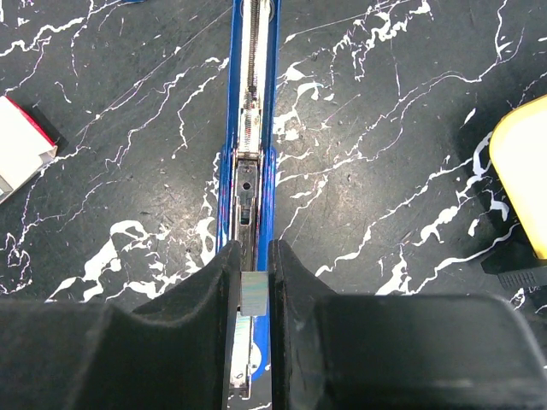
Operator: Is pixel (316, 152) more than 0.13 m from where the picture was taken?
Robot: Yes.
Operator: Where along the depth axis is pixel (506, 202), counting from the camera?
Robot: 0.210 m.
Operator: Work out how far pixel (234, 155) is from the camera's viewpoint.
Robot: 0.171 m.
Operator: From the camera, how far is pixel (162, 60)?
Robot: 0.187 m.
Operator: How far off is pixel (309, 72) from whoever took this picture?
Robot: 0.191 m.
